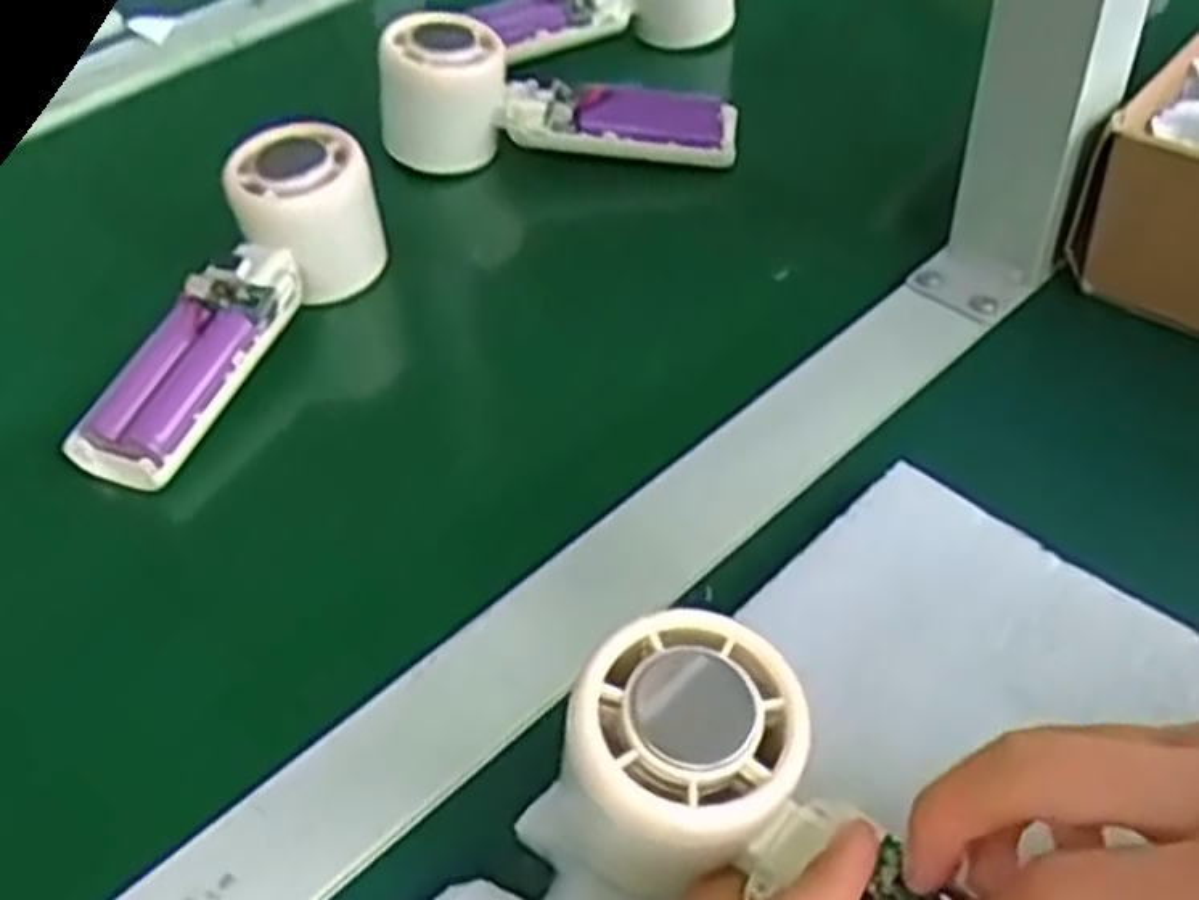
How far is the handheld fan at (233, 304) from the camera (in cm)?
46.8
